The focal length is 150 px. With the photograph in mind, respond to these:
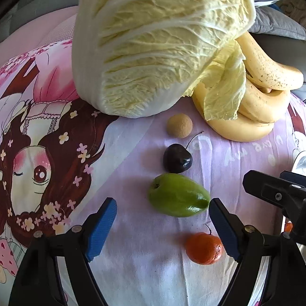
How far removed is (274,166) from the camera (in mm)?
141

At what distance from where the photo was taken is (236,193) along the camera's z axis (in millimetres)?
128

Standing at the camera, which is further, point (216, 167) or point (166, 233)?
point (216, 167)

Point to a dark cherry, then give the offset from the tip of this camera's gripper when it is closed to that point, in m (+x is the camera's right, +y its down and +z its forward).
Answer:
(177,159), offset (0.014, -0.037, -0.001)

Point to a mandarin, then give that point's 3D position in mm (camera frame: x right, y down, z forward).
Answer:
(204, 248), at (40, 76, 91)

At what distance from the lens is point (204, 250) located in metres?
0.090

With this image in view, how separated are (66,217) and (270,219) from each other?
23.4 cm

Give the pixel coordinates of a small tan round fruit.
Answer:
(179, 125)

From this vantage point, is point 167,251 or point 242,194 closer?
point 167,251

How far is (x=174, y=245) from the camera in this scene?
0.363 feet

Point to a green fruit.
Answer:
(178, 198)

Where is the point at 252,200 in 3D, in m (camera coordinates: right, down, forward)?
(0.111, 0.053, 0.127)

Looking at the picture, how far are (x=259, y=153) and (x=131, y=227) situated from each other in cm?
16.9

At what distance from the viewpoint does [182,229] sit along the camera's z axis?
116 millimetres

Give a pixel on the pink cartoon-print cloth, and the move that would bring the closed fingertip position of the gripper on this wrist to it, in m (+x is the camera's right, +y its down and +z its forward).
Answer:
[139, 259], offset (-0.022, 0.053, -0.024)

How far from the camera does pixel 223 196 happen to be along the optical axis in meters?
0.127

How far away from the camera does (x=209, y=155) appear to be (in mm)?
140

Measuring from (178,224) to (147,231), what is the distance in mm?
29

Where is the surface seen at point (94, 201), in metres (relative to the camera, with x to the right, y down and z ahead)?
(-0.055, 0.044, 0.120)

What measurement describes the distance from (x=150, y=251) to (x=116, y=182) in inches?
2.80

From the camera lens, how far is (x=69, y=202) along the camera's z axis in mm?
118
